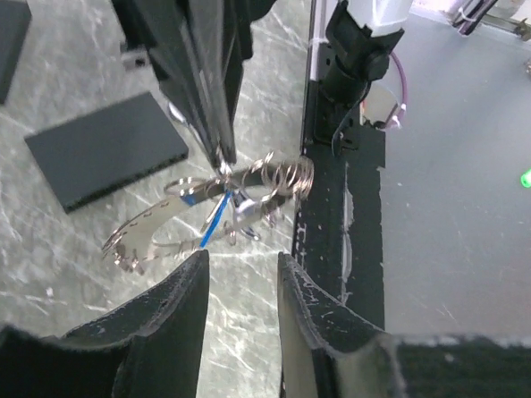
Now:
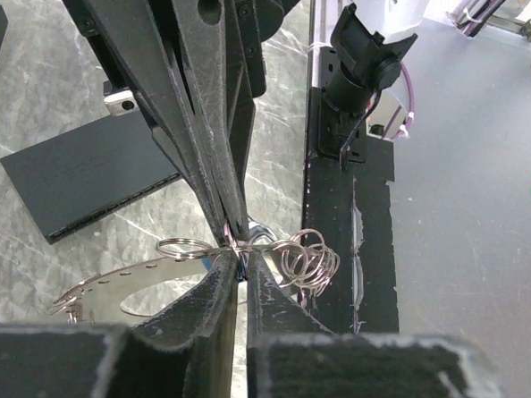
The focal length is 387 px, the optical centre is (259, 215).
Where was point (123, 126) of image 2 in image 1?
[135, 111]
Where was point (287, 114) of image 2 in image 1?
[286, 104]
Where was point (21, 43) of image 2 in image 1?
[43, 35]
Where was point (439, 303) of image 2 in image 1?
[423, 279]
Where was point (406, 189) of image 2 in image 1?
[396, 175]
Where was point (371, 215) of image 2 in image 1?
[361, 197]
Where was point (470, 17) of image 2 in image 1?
[465, 16]
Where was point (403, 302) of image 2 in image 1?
[389, 277]
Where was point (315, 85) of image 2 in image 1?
[313, 78]
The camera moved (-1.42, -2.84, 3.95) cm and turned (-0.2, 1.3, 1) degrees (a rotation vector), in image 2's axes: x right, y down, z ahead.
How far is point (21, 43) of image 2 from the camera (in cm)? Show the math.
Match in image 1: (43, 35)
Lens distortion: small
With the camera's turn undone = (43, 35) rotated by (0.2, -1.3, -1) degrees = (28, 35)
Disparity in y = 35 − 43 = -8 px, too small to triangulate
Estimated depth ≈ 48.0 cm
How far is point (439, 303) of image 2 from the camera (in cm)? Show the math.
Match in image 1: (423, 279)
Lens distortion: small
With the camera's turn undone = (423, 279) rotated by (0.2, -1.3, -1) degrees = (414, 274)
Disparity in y = 274 − 303 = -29 px
Pixels from centre = 274 − 215 = 59 px
Depth = (focal length × move down − pixels from centre × move ahead) ÷ disparity = (387 × (-2.84) − 59 × 3.95) ÷ (-29) = (-1099.08 − 233.05) ÷ (-29) = -1332.13 ÷ (-29) = 45.9 cm
